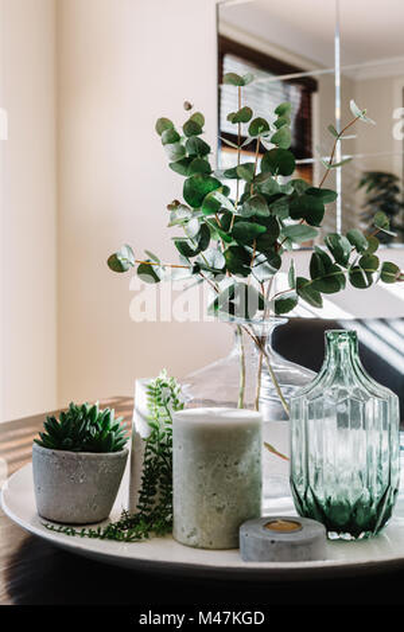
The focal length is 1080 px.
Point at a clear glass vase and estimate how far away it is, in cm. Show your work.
Pixel: (256, 393)
Endpoints: (234, 319), (284, 496)
Apparent size = sqrt((284 - 234)**2 + (496 - 319)**2) = 184 px
Actual size ~ 22.6 cm
Distance from the camera = focal length * actual size / apparent size = 1080 * 22.6 / 184 = 132.7 cm
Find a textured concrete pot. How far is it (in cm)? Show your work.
Pixel: (76, 484)
Endpoints: (34, 487), (120, 482)
Apparent size = sqrt((120 - 34)**2 + (487 - 482)**2) = 86 px
Actual size ~ 9.8 cm
Distance from the camera = focal length * actual size / apparent size = 1080 * 9.8 / 86 = 123.1 cm
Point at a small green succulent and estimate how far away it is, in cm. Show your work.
Pixel: (84, 430)
Endpoints: (39, 433), (124, 429)
Apparent size = sqrt((124 - 39)**2 + (433 - 429)**2) = 85 px
Actual size ~ 9.9 cm
Distance from the camera = focal length * actual size / apparent size = 1080 * 9.9 / 85 = 125.8 cm
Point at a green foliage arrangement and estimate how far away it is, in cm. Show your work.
Pixel: (151, 474)
Endpoints: (125, 541), (175, 381)
Apparent size = sqrt((175 - 125)**2 + (541 - 381)**2) = 168 px
Actual size ~ 19.4 cm
Distance from the camera = focal length * actual size / apparent size = 1080 * 19.4 / 168 = 124.7 cm
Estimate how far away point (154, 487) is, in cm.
124.4
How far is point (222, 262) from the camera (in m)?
1.307
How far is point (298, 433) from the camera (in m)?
1.220
